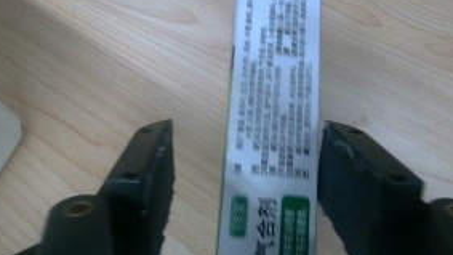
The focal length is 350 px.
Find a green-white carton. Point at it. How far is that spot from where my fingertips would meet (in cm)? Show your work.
Where the fingertips would meet: at (239, 159), depth ≈ 11.2 cm
Green-white carton: at (274, 125), depth ≈ 10.0 cm
Ahead = object depth - fingertip depth = 10.0 - 11.2 = -1.2 cm
Right of the fingertips ≈ 0.9 cm
Down from the fingertips ≈ -1.1 cm
Distance = √(ahead² + right² + down²) = √((-1.2)² + 0.9² + (-1.1)²) = 1.9 cm
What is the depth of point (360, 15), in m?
0.208
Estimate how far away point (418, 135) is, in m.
0.191
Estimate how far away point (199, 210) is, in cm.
18.7
